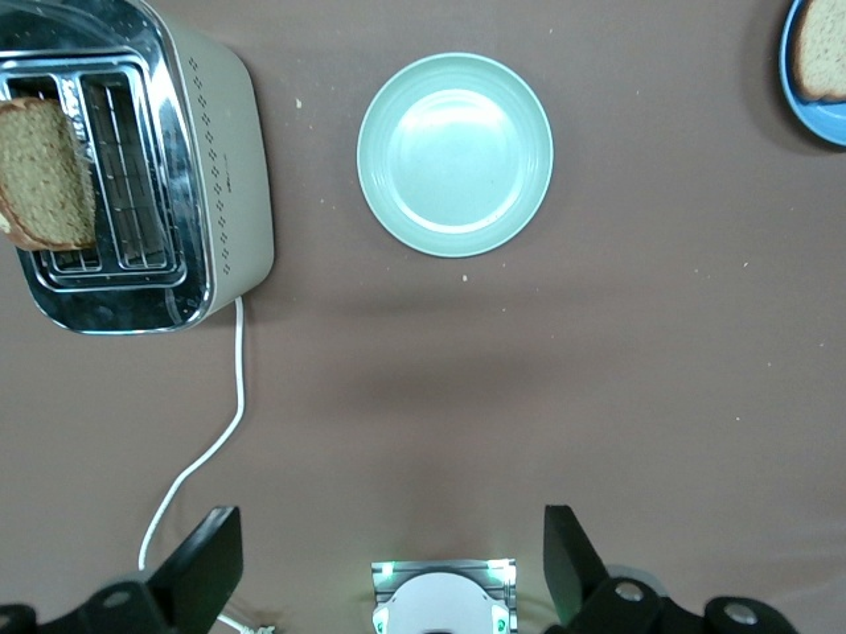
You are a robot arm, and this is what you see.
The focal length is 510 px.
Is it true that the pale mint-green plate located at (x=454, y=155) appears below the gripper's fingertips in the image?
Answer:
no
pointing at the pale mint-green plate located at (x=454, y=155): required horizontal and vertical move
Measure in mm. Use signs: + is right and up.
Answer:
(37, 204)
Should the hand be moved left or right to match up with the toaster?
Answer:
left
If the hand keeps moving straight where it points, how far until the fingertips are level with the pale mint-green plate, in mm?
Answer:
390
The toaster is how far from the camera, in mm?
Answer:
432
